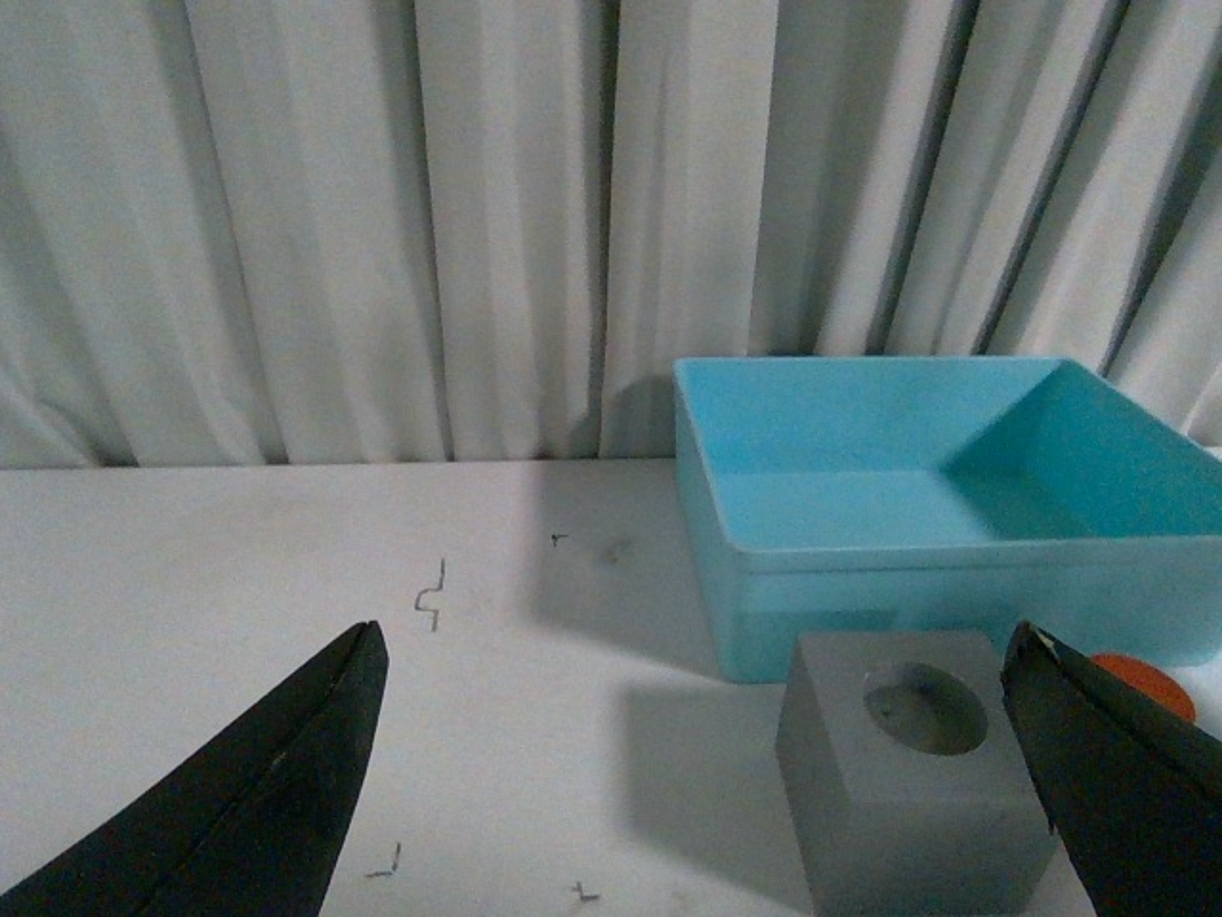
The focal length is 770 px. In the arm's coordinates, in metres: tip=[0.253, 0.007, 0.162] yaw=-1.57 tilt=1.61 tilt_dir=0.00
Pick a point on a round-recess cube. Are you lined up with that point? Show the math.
Round-recess cube: at (919, 795)
Where the gripper would land if it went straight down: below the picture
Offset right in the picture ≈ 0.110 m
Offset up in the picture ≈ 0.109 m
Picture right, in the arm's axes = (cos(yaw), sin(yaw)) = (cos(-1.57), sin(-1.57)) = (0.001, -1.000)
Picture up, in the arm's axes = (-sin(yaw), cos(yaw)) = (1.000, 0.001)
Move = offset right · picture right + offset up · picture up = 0.110 · (0.001, -1.000) + 0.109 · (1.000, 0.001) = (0.109, -0.110) m
Target = tip + move = (0.253, 0.007) + (0.109, -0.110) = (0.362, -0.103) m
Distance to move = √(0.109² + (-0.110)²) = 0.155 m
Lined up (within 0.02 m)? 0.155 ≥ 0.02, so no
